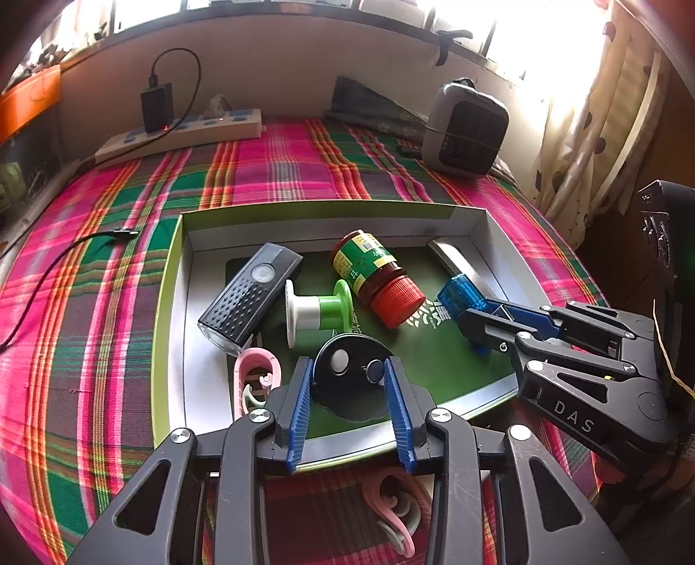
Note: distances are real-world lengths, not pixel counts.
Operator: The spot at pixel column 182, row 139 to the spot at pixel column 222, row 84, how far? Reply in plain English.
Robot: Straight line: 13.5 cm.
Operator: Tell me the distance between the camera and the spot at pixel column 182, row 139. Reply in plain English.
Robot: 25.7 cm.
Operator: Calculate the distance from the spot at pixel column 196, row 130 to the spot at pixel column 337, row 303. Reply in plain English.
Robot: Best guess: 31.3 cm.
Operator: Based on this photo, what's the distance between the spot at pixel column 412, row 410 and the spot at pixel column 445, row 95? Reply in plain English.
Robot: About 34.5 cm, straight-line.
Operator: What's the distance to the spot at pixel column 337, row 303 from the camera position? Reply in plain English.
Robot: Estimated at 12.9 cm.
